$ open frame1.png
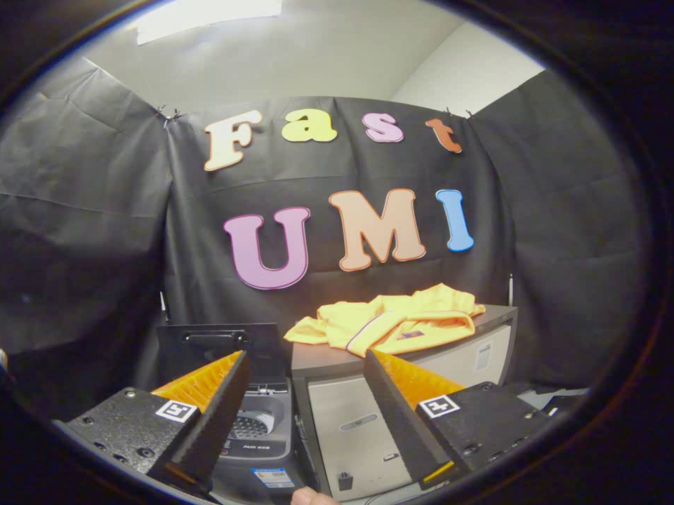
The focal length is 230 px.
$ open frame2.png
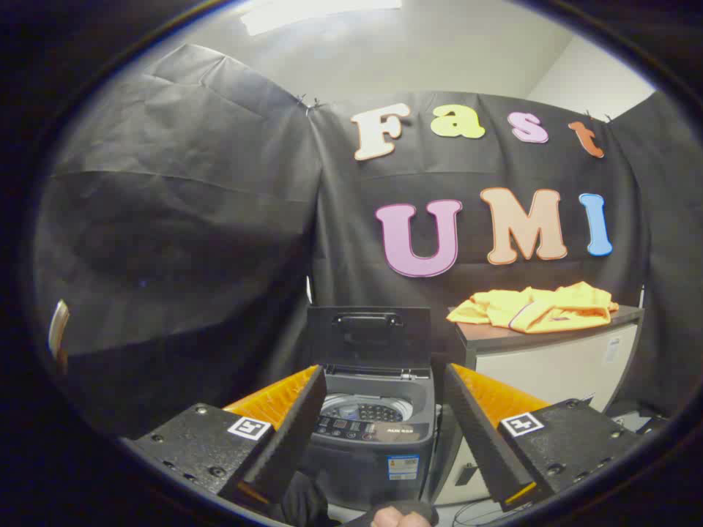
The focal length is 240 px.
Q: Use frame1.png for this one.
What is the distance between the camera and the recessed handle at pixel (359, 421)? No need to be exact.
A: 0.24 metres
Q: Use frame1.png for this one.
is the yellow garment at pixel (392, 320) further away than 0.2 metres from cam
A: Yes
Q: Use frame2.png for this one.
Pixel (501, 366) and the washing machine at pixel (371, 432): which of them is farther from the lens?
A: The washing machine at pixel (371, 432)
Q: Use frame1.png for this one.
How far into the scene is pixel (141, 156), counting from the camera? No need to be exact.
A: 0.51 metres
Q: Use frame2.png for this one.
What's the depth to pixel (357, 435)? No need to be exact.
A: 0.34 metres
